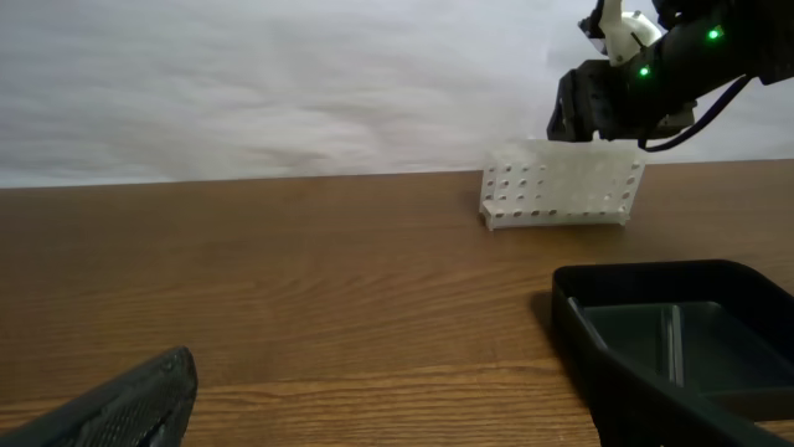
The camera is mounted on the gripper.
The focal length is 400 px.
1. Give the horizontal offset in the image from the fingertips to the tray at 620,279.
Estimate: 7.5 in to the right.
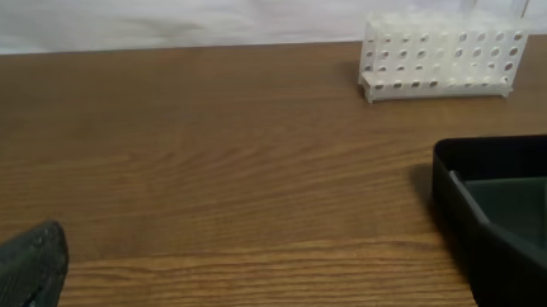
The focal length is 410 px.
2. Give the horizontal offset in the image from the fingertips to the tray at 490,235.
Estimate: 1.9 in to the right.
